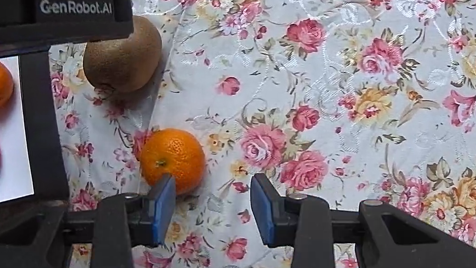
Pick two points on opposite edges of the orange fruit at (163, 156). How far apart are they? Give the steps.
Real size: about 4.0 cm
Edge pixels: (141, 148), (205, 171)
Apparent size = sqrt((205 - 141)^2 + (171 - 148)^2) = 68 px
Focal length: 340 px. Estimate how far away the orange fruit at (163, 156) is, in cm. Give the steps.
Distance from the camera = focal length * real size / apparent size = 340 * 4.0 / 68 = 20.0 cm
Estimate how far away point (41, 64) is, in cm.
25.3
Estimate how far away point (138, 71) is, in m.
0.212
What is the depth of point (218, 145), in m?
0.219
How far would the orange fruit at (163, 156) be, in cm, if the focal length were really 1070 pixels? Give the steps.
Distance from the camera = focal length * real size / apparent size = 1070 * 4.0 / 68 = 62.9 cm
